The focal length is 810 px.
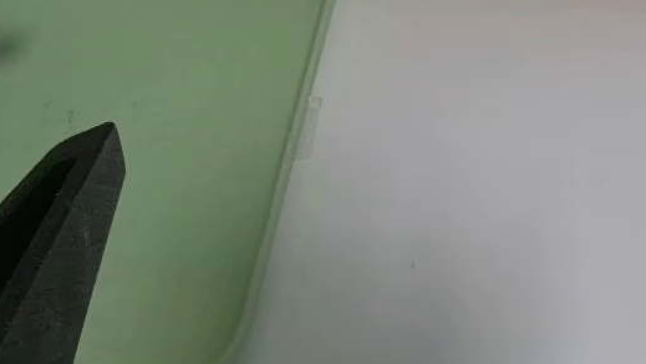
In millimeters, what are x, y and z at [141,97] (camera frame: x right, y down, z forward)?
(-81, -38, 367)

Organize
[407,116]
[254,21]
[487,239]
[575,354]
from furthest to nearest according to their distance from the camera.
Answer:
[254,21], [407,116], [487,239], [575,354]

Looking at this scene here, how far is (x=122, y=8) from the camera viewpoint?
0.392 meters

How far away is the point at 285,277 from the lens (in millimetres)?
322

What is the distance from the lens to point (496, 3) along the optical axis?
0.366 metres

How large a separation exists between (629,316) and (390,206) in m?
0.101

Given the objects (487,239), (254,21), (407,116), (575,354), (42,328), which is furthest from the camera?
(254,21)

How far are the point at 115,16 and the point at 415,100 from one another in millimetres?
151

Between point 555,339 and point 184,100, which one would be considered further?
point 184,100

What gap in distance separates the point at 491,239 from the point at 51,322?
244mm

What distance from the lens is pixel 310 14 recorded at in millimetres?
375

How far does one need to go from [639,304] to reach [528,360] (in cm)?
4.7

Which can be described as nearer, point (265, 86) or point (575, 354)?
point (575, 354)

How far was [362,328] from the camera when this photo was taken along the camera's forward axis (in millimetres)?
309

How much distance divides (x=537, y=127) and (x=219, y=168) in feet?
0.443

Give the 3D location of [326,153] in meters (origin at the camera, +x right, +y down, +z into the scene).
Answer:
(0.002, -0.012, 0.344)

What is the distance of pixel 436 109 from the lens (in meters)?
0.346

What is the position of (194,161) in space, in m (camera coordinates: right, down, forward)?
(-0.054, -0.009, 0.349)

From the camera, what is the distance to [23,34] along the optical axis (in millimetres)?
393

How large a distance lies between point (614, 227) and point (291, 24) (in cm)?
16.9

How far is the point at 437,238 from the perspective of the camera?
0.320m

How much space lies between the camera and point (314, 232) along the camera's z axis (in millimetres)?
329
